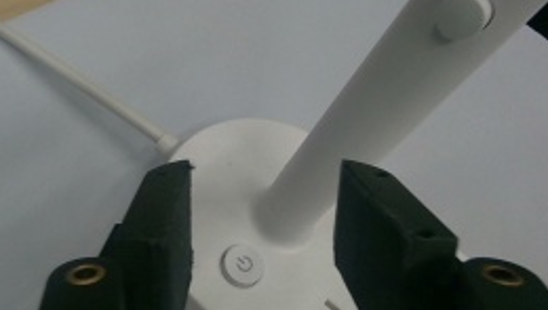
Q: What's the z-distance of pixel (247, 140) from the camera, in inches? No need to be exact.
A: About 8 inches
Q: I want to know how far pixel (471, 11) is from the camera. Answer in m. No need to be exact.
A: About 0.09 metres
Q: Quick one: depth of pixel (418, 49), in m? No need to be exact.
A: About 0.10 metres
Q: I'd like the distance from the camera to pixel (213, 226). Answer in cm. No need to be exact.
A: About 17 centimetres
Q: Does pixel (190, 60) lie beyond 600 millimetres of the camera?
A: No
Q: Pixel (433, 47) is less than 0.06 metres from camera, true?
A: No
